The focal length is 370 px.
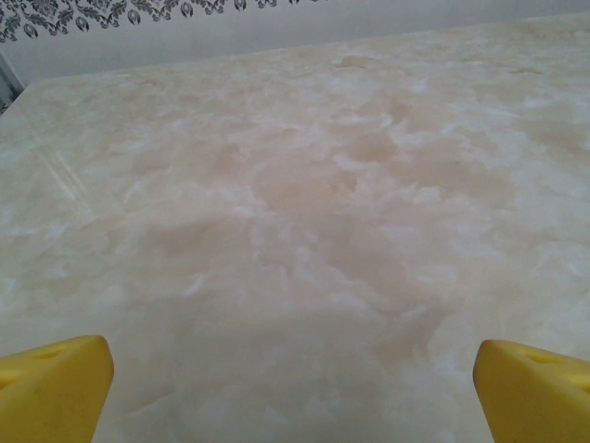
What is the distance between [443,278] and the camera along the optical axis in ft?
0.63

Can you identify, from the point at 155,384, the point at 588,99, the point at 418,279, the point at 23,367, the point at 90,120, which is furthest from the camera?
the point at 90,120

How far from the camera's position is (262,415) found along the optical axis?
0.509ft

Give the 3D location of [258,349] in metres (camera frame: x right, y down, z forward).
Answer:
(-0.018, 0.062, 0.175)

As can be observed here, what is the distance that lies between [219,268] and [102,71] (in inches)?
14.33

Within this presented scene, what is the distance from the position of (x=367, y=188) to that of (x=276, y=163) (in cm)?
7.0

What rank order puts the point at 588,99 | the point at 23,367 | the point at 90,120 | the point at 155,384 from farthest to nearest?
the point at 90,120 → the point at 588,99 → the point at 155,384 → the point at 23,367

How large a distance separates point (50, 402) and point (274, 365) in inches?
4.31

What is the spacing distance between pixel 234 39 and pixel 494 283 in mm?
382

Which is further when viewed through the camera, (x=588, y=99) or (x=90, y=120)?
(x=90, y=120)

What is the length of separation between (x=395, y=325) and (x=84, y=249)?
193 millimetres

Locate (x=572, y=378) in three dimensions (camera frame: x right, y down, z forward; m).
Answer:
(0.055, 0.031, 0.072)

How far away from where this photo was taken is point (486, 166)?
0.815 ft

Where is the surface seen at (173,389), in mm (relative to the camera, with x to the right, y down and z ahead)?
(-56, 77, 165)

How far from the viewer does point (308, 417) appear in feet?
0.50

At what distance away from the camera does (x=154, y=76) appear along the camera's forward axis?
39.3 centimetres

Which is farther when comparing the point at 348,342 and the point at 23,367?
the point at 348,342

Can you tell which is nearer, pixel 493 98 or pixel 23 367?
pixel 23 367

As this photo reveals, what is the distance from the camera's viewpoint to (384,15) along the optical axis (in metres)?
0.42

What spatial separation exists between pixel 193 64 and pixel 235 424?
0.37 m

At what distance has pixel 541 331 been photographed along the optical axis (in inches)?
6.68

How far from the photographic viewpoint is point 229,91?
35.4cm

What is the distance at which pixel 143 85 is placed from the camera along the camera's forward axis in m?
0.38
